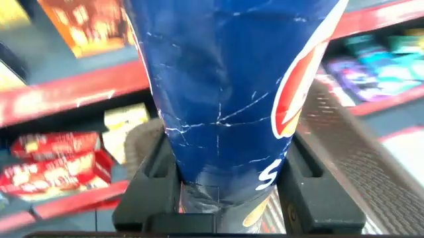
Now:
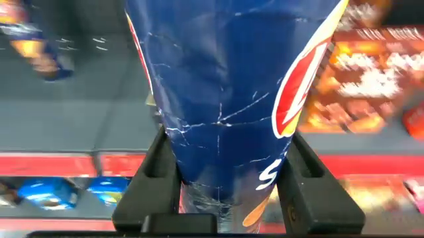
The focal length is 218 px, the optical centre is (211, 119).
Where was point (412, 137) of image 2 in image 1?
hidden
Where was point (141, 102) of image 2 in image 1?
out of view
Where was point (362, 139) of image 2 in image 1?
hidden
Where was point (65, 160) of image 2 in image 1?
out of view
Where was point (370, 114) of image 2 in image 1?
hidden
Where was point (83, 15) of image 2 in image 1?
out of view
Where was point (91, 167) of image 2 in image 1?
out of view
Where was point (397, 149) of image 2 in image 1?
hidden
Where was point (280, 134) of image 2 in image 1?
on the gripper
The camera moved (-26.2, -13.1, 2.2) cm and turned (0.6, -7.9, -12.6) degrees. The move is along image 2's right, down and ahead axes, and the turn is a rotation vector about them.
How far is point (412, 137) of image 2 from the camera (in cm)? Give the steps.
Match in image 1: hidden, so can't triangulate
Depth ≈ 37.4 cm
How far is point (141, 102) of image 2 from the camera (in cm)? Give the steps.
Match in image 1: out of view, so can't triangulate
Depth ≈ 39.8 cm
